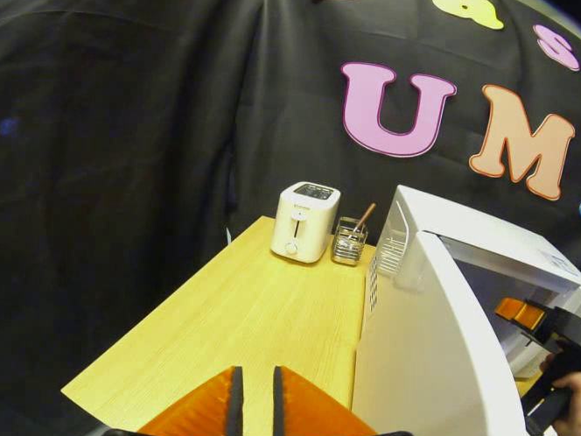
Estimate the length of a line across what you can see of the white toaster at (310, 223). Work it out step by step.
Real span ~ 13.2 cm
Opposite edges: (275, 214), (331, 229)
Span in pixels = sqrt((331 - 275)**2 + (229 - 214)**2) = 58 px
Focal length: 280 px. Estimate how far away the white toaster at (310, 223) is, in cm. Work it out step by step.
Distance = focal length * real span / span in pixels = 280 * 13.2 / 58 = 63.7 cm
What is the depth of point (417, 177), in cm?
68.1
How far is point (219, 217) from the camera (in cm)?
91.9
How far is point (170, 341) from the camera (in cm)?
37.8
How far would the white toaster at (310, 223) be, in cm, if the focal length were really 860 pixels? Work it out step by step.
Distance = focal length * real span / span in pixels = 860 * 13.2 / 58 = 195.7 cm
